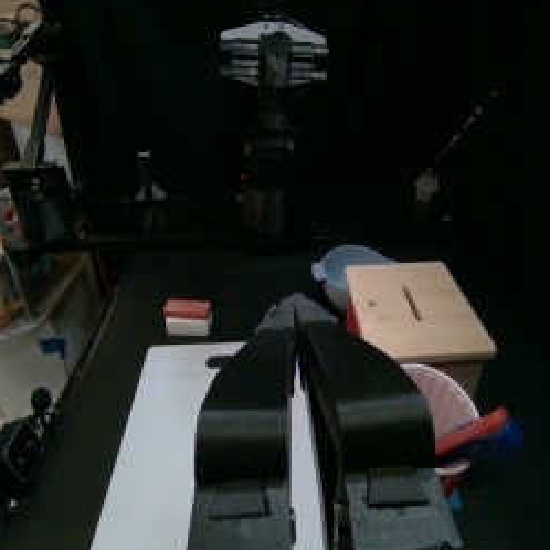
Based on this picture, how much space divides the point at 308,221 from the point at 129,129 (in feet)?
1.593

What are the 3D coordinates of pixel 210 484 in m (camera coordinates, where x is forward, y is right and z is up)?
(0.071, -0.013, -0.032)

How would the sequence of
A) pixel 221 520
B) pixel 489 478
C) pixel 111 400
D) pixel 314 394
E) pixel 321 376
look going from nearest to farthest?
1. pixel 221 520
2. pixel 321 376
3. pixel 314 394
4. pixel 489 478
5. pixel 111 400

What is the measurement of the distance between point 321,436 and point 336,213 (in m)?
0.821

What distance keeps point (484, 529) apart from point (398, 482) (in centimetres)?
39.9

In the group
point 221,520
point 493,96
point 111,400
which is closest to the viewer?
point 221,520

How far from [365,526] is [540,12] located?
735 mm

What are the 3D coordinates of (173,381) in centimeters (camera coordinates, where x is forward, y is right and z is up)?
(52.2, -15.3, -12.0)

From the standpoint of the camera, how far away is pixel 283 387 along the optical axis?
3.24 inches

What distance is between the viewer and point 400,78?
840 mm

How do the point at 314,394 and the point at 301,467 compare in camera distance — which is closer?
the point at 314,394

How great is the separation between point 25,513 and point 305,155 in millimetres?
785

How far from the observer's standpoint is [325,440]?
0.355 feet

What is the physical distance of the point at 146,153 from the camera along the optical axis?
89.5 cm

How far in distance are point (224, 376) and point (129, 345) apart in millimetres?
543

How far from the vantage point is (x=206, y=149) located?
0.903m

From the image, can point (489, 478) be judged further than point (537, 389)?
No

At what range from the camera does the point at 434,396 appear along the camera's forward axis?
0.345m

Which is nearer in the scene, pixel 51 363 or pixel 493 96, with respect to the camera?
pixel 493 96

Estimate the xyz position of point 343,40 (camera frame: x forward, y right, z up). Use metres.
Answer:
(0.822, 0.164, 0.421)

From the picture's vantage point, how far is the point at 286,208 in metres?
0.706

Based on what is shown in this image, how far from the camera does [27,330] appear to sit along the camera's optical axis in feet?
2.675

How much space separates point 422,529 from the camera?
64mm
